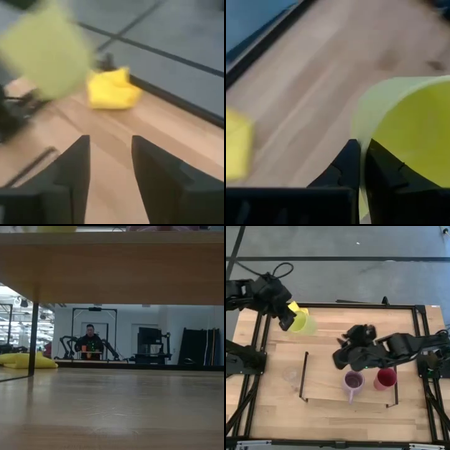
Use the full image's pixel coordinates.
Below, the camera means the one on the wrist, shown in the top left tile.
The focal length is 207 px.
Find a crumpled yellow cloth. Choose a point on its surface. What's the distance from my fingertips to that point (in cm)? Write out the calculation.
Where the fingertips would meet: at (114, 147), depth: about 10.9 cm
Crumpled yellow cloth: at (109, 88), depth: about 63.4 cm
Forward = object depth - fingertip depth = 63.4 - 10.9 = 52.5 cm
Right of the fingertips: about 3.4 cm
Down from the fingertips: about -9.1 cm
Total distance = sqrt(forward^2 + right^2 + down^2) = sqrt(52.5^2 + 3.4^2 + (-9.1)^2) = 53.4 cm
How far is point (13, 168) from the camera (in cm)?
53.9
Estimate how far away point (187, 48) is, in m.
2.10
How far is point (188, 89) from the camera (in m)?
1.75
